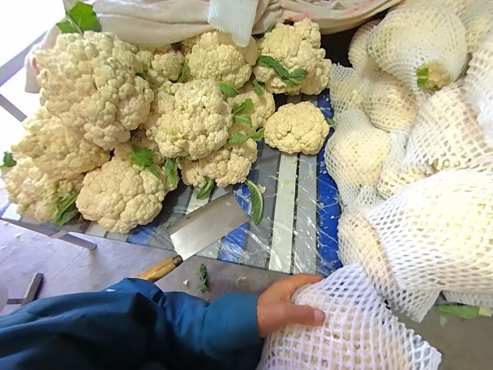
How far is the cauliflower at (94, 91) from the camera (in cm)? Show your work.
Endpoints: (37, 51), (130, 137)
True size: about 21.3 cm
Apparent size = sqrt((130 - 37)^2 + (137 - 51)^2) = 127 px
Focal length: about 210 px
Distance = focal length * true size / apparent size = 210 * 21.3 / 127 = 35.2 cm
